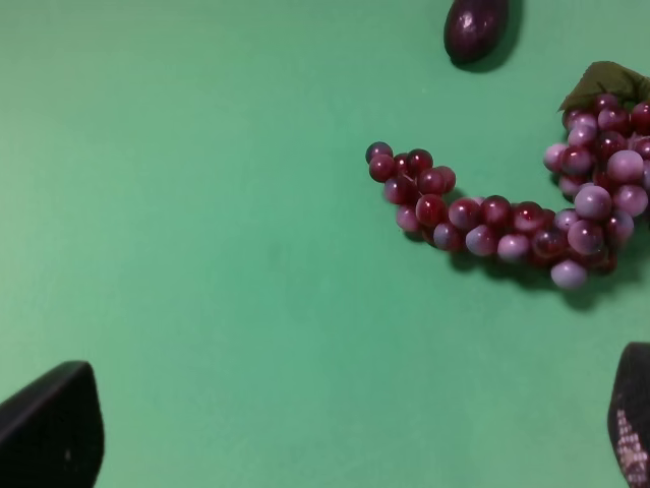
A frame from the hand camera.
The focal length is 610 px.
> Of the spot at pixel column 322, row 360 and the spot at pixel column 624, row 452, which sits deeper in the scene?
spot at pixel column 322, row 360
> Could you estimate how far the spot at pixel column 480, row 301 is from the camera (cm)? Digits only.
33
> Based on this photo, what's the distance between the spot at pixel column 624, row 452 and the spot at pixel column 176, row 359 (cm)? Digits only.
27
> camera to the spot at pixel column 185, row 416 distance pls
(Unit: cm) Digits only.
31
